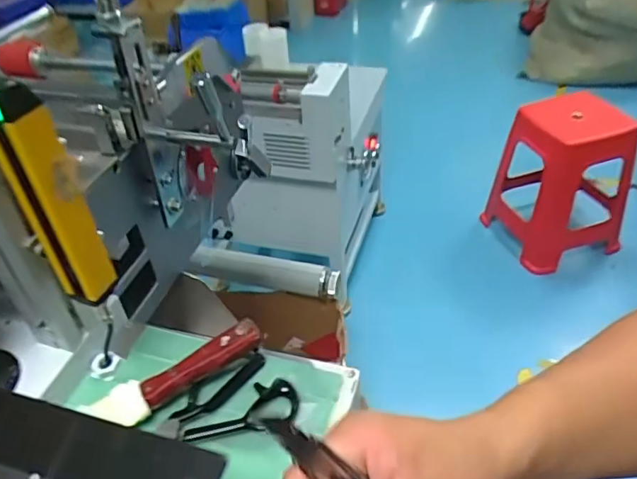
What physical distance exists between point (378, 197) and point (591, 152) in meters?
0.749

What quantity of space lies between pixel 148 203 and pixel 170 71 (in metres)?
0.168

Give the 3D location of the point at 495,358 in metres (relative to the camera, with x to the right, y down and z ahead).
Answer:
(0.662, 0.445, 2.087)

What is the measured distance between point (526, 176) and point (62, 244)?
6.958 ft

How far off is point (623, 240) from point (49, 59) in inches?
79.95

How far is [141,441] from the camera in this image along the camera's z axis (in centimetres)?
33.2

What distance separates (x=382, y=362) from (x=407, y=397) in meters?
0.160

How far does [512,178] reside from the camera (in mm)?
2274

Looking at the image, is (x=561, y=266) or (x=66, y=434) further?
(x=561, y=266)

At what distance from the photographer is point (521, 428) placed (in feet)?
0.976

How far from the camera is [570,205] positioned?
2.078 metres

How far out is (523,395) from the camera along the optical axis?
325 millimetres

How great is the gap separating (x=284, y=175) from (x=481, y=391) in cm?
118.7

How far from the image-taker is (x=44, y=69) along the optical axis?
72.3 centimetres

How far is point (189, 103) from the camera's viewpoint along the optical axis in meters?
0.712

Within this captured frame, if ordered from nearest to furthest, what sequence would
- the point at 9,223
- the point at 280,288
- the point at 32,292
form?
the point at 9,223 < the point at 32,292 < the point at 280,288

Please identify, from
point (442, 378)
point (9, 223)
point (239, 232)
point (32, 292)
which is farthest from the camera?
point (442, 378)

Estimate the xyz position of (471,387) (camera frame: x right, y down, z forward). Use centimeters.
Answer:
(56.8, 55.3, 207.0)

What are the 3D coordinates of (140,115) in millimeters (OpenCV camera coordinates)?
(-188, -131, 576)

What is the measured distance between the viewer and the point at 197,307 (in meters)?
0.791

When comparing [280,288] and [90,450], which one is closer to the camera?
[90,450]

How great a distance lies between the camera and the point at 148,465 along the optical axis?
321mm

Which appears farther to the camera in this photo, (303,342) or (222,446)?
(303,342)
